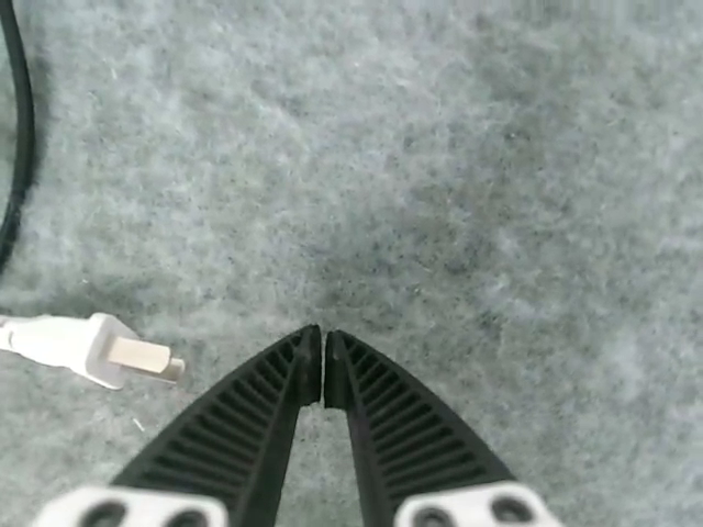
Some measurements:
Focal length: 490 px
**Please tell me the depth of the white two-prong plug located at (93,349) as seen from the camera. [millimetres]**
roughly 115mm

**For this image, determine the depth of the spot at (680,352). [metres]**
roughly 0.144m

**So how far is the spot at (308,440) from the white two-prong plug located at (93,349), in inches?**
roughly 2.4in

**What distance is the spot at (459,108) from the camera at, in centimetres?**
roughly 13.5cm

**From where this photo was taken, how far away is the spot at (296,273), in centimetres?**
roughly 13.6cm

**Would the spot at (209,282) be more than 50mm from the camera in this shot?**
yes

